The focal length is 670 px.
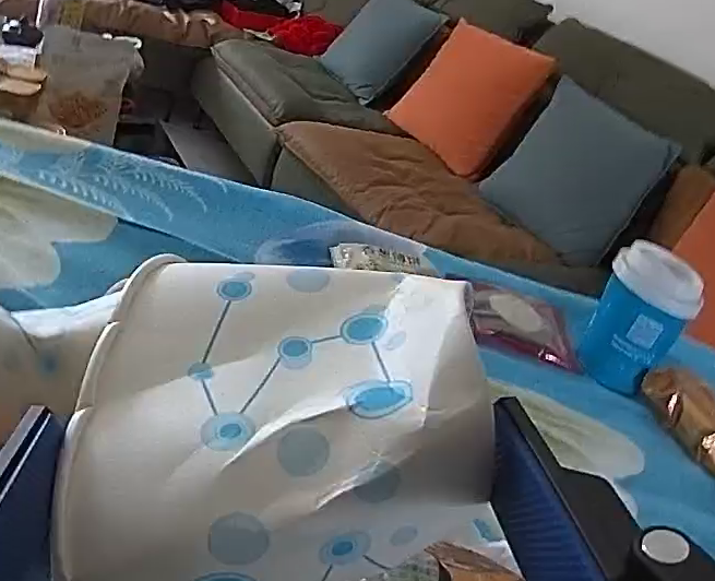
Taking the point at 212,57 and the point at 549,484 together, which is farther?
the point at 212,57

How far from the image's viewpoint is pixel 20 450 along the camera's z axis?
0.092 m

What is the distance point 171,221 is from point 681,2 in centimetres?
189.0

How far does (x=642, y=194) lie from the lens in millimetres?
1408

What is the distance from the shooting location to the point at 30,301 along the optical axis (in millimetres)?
254

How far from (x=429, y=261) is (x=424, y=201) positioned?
3.465 ft

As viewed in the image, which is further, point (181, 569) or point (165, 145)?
point (165, 145)

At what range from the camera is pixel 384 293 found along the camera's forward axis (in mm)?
142

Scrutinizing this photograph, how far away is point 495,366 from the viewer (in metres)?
0.351

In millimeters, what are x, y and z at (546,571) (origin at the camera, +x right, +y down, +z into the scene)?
(28, 40, 88)

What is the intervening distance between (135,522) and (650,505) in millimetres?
270

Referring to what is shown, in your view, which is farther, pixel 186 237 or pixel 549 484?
pixel 186 237

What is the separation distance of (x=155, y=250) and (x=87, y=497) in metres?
0.237

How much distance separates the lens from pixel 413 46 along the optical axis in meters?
2.066

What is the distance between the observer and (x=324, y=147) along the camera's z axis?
5.196ft

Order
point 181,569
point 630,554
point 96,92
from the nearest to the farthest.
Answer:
point 630,554
point 181,569
point 96,92

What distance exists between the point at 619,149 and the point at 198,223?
134.3 cm

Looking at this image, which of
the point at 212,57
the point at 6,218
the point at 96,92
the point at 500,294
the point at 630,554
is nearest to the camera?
the point at 630,554

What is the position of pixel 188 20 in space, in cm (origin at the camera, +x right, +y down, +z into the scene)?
(-59.8, -97.9, 223.7)

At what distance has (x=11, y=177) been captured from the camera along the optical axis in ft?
1.076

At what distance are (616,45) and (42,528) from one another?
6.333 ft

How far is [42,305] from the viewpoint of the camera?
0.256 m

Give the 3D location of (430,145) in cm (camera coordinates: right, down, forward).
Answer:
(20.9, -40.1, 184.7)
